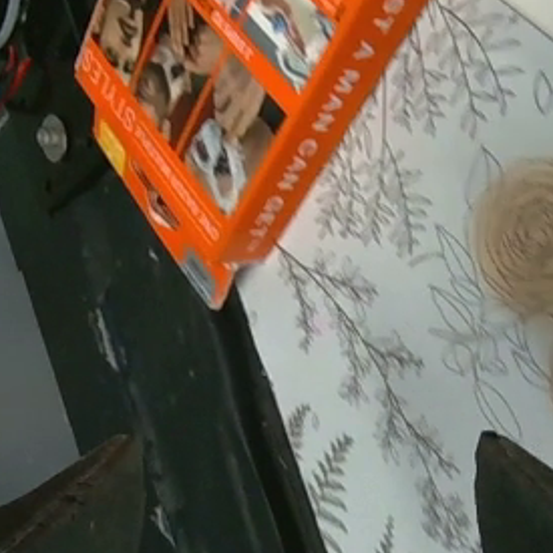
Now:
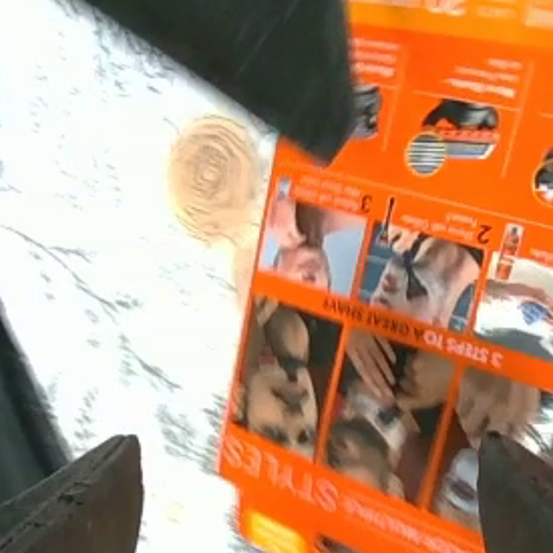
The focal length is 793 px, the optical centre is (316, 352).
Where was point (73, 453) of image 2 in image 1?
[311, 498]
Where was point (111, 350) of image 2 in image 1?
[375, 405]
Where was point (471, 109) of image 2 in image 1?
out of view
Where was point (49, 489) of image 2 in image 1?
on the gripper
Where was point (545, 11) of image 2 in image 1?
out of view
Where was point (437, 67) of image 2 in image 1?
out of view
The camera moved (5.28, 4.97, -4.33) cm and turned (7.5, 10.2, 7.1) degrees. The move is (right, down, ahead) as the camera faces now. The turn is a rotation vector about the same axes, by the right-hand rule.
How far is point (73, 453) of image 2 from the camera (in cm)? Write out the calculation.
Same point in image 1: (311, 498)
Lens distortion: small
Corrected for the turn = (311, 498) rotated by (-7.5, -10.2, -7.1) degrees = (192, 620)
Shift in y = 620 - 453 = 167 px
Pixels from centre = 620 - 352 = 268 px
Depth = (focal length · move down - pixels from centre · move ahead) / shift = (793 · 4.97 - 268 · (-4.33)) / 167 = (3941.21 - (-1160.44)) / 167 = 5101.65 / 167 = 30.5 cm
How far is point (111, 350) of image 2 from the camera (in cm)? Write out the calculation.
Same point in image 1: (375, 405)
Lens distortion: small
Corrected for the turn = (375, 405) rotated by (-7.5, -10.2, -7.1) degrees = (246, 512)
Shift in y = 512 - 350 = 162 px
Pixels from centre = 512 - 352 = 160 px
Depth = (focal length · move down - pixels from centre · move ahead) / shift = (793 · 4.97 - 160 · (-4.33)) / 162 = (3941.21 - (-692.8)) / 162 = 4634.01 / 162 = 28.6 cm
